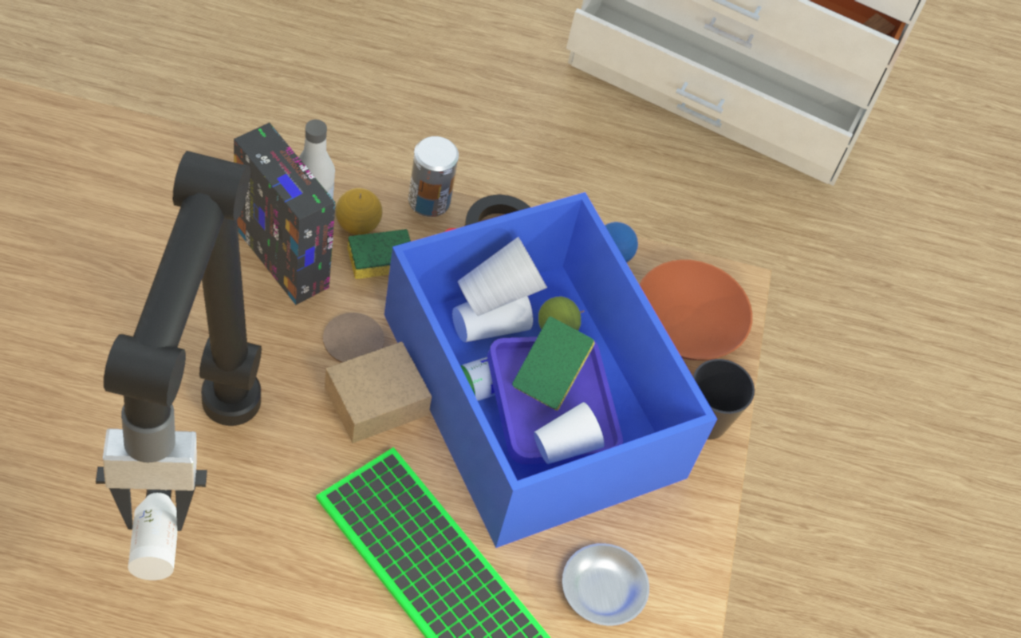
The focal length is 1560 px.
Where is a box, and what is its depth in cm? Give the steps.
Pixel: (285, 214)
Edge pixels: (233, 149), (330, 272)
Apparent size = sqrt((330 - 233)**2 + (272 - 149)**2) = 157 px
Physical size ~ 22.3 cm
Distance = focal length * physical size / apparent size = 1560 * 22.3 / 157 = 221.6 cm
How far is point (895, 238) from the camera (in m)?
3.366
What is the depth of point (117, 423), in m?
2.126
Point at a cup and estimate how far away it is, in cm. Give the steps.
Pixel: (502, 279)
Edge pixels: (467, 299), (532, 262)
Apparent size = sqrt((532 - 467)**2 + (299 - 262)**2) = 75 px
Physical size ~ 10.5 cm
Distance = focal length * physical size / apparent size = 1560 * 10.5 / 75 = 218.4 cm
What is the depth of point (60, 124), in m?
2.392
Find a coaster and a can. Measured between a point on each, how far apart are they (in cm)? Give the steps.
Coaster: at (352, 336), depth ~ 224.9 cm
Can: at (432, 176), depth ~ 230.5 cm
Offset in the image plane ~ 26.3 cm
Depth offset = 230.5 - 224.9 = 5.6 cm
Distance = sqrt(offset in the image plane**2 + depth offset**2) = sqrt(26.3**2 + 5.6**2) = 26.9 cm
